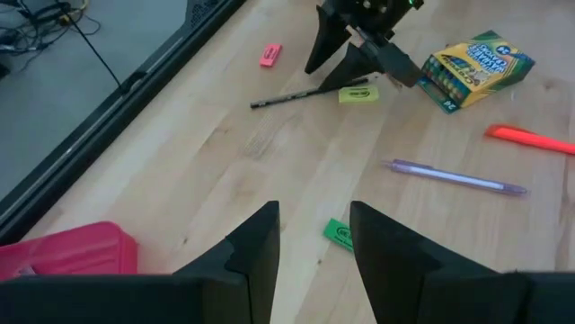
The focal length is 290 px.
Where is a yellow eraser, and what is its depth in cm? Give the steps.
Position in the image: (357, 94)
Opposite edges: (339, 95), (378, 93)
Size in the image = sqrt((378 - 339)^2 + (95 - 93)^2) = 39 px
True size ≈ 5.0 cm
Depth = focal length * true size / size in the image = 290 * 5.0 / 39 = 37.2 cm
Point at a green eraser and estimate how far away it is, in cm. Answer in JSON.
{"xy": [340, 235], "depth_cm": 28.0}
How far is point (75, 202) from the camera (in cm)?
33.2
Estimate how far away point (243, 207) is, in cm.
31.1
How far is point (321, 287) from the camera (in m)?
0.265
